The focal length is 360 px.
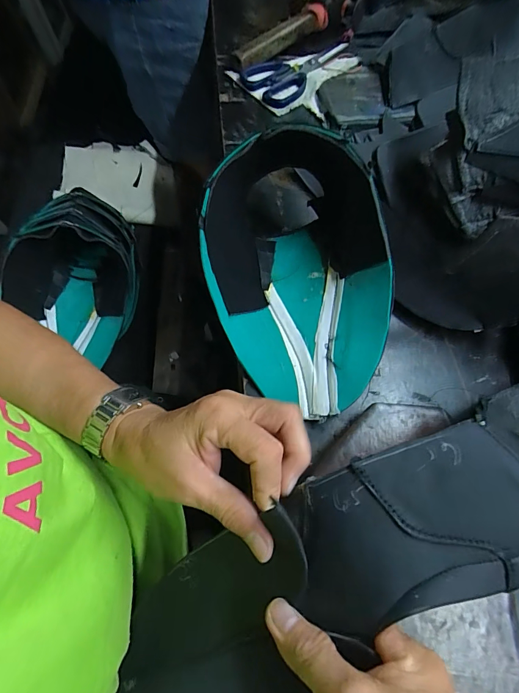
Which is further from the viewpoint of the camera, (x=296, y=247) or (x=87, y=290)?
(x=87, y=290)

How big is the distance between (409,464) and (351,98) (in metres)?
0.49

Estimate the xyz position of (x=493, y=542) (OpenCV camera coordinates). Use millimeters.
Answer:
(119, 99, 181)

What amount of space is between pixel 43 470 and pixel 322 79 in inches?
21.84

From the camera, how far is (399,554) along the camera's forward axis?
186mm

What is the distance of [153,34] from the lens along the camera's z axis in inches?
23.54

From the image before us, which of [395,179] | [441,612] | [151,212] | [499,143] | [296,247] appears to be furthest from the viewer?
[151,212]

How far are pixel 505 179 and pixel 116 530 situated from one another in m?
0.41

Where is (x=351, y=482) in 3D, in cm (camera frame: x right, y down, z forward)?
(5.1, 7.6, 20.0)

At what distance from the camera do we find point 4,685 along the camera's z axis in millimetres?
161

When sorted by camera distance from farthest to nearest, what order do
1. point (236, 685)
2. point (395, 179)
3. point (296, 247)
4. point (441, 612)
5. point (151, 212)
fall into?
1. point (151, 212)
2. point (296, 247)
3. point (395, 179)
4. point (441, 612)
5. point (236, 685)

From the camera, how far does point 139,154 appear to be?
73.5 cm

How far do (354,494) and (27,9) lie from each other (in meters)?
2.81

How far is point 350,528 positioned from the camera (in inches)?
7.67

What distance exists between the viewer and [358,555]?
0.19 meters

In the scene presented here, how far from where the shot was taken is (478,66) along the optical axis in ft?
0.91

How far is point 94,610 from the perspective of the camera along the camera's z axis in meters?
0.22

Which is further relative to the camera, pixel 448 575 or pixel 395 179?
pixel 395 179

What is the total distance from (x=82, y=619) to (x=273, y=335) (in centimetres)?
24.8

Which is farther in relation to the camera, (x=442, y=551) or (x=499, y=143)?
(x=499, y=143)

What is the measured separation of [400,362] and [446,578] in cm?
20.4

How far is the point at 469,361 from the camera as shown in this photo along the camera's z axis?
357 millimetres

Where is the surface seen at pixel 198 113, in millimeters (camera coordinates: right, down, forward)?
(-109, -419, 643)
